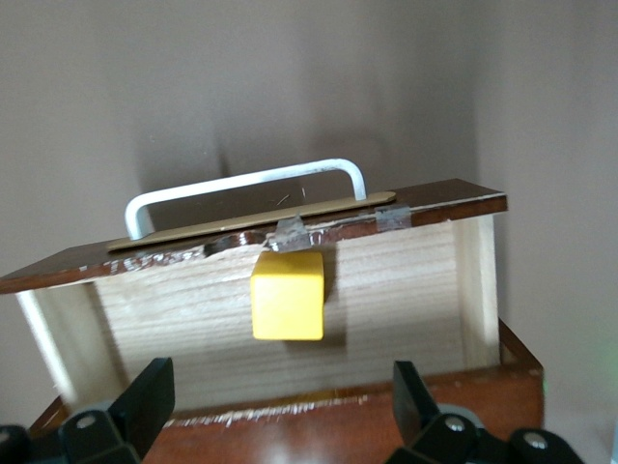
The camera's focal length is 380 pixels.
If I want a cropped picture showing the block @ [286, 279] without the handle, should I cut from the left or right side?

left

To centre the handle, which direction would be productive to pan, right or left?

left

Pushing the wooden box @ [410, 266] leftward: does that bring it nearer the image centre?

yes

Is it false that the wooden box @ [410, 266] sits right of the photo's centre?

no

